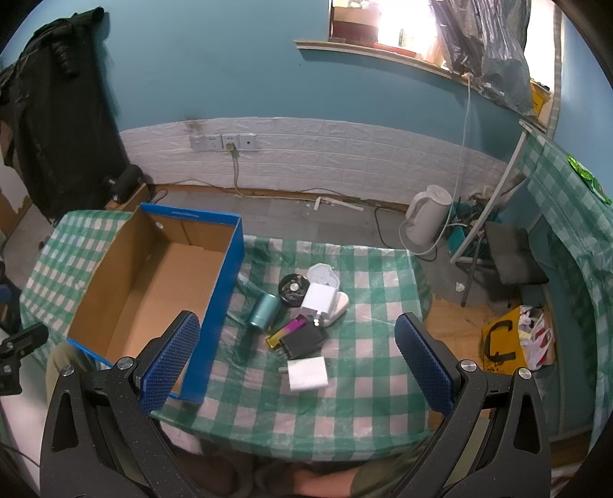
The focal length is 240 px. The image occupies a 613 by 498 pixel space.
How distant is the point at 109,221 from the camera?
0.554 meters

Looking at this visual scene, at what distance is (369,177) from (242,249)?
779mm

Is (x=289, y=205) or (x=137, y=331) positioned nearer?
(x=137, y=331)

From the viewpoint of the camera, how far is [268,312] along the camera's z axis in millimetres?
389

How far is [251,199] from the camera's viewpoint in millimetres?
1179

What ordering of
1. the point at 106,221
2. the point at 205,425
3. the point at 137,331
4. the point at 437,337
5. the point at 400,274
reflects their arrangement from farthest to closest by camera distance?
the point at 437,337
the point at 106,221
the point at 400,274
the point at 137,331
the point at 205,425

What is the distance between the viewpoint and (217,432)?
26.0 centimetres

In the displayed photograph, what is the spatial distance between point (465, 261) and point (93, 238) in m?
1.455

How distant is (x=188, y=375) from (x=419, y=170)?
43.22 inches

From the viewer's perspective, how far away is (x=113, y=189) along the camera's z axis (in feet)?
3.119

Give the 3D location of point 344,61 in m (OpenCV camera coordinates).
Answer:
(0.167, -0.661, 0.636)

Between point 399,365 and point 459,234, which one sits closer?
point 399,365

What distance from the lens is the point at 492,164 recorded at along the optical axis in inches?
30.74

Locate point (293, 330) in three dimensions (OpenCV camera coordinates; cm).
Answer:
(-0.6, 13.3, 36.7)

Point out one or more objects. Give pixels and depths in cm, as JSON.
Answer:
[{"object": "white case", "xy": [324, 275], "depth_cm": 44.8}]

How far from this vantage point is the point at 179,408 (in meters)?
0.282

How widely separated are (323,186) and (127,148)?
1.154 metres

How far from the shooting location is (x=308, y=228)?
1.060m
